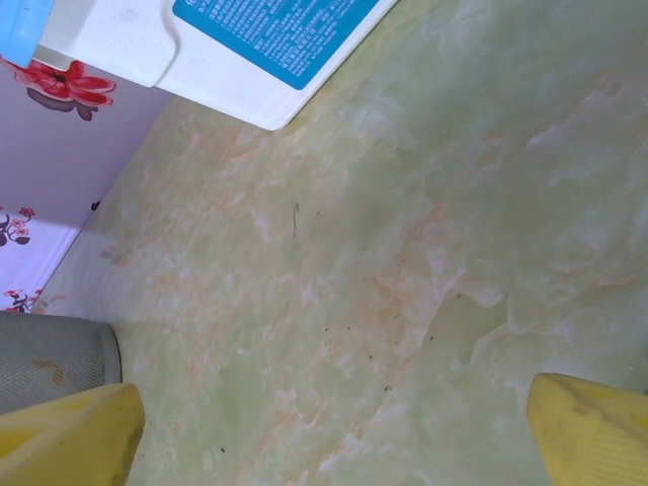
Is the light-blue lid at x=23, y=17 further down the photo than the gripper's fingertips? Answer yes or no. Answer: no
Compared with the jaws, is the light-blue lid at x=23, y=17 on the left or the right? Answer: left
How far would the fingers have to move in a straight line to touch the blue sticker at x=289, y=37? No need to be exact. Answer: 0.23 m
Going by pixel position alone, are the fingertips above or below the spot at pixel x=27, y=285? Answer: below
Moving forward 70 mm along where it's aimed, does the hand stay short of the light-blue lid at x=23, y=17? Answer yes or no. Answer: yes
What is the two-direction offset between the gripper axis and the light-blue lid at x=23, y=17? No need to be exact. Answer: left by 0.14 m / up by 0.09 m
